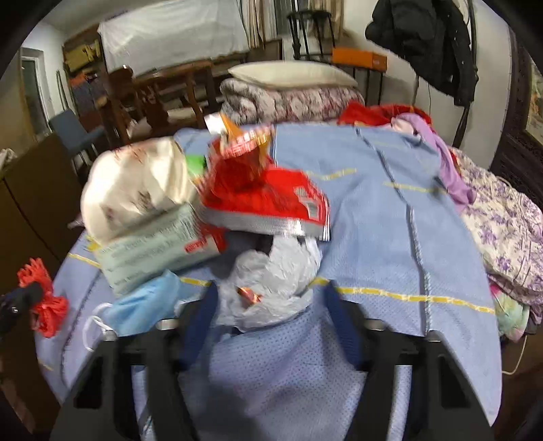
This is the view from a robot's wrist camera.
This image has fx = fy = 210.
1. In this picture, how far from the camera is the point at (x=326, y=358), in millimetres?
106
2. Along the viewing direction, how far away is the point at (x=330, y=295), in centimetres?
10.6
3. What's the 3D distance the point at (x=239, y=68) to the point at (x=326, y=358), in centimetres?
126.6
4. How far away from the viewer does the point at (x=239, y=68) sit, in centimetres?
88.6
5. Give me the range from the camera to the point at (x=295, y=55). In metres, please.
1.360
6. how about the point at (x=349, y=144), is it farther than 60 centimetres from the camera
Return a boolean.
False
